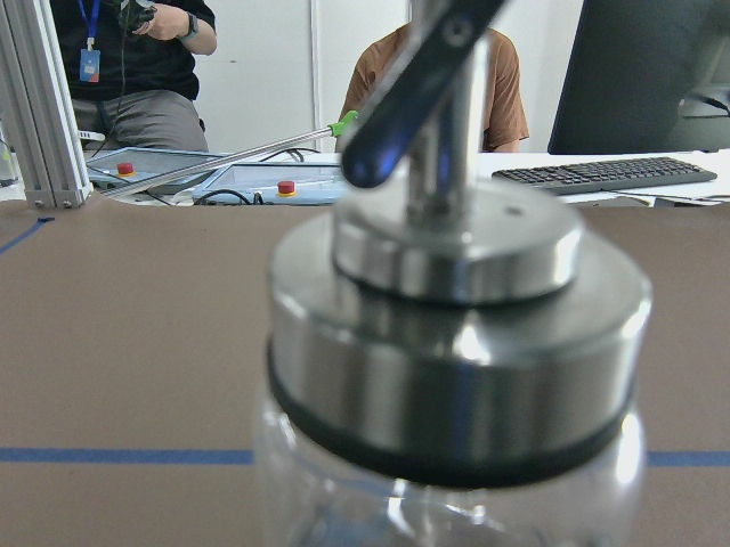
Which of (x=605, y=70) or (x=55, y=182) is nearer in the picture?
(x=55, y=182)

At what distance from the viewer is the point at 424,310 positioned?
22.8cm

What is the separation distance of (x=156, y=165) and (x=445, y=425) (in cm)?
101.1

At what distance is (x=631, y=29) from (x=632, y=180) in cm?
43.9

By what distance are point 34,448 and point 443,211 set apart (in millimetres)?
252

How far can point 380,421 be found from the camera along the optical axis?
0.213 metres

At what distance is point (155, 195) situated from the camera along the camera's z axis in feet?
3.107

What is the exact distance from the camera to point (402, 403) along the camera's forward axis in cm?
20.9

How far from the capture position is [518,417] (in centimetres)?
22.2

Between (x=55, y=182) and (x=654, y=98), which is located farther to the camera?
(x=654, y=98)

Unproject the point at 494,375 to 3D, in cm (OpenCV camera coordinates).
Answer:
(5.1, 4.1, 21.0)

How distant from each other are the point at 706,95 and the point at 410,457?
0.745 metres

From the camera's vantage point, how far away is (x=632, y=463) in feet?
0.906

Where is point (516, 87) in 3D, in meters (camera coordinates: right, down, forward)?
(0.414, -0.511, 1.458)

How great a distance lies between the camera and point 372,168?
0.177 meters

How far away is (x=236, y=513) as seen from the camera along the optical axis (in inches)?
9.81

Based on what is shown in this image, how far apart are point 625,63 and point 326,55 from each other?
6.168 feet

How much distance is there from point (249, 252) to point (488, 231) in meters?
0.320

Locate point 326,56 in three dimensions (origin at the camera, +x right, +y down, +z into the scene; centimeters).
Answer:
(-17.6, -95.9, 234.5)

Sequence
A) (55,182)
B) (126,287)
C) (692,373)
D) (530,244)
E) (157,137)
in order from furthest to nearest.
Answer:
(157,137) > (55,182) > (126,287) > (692,373) > (530,244)

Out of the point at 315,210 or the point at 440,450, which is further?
the point at 315,210

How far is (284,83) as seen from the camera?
2380 millimetres

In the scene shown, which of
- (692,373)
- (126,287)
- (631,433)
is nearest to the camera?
(631,433)
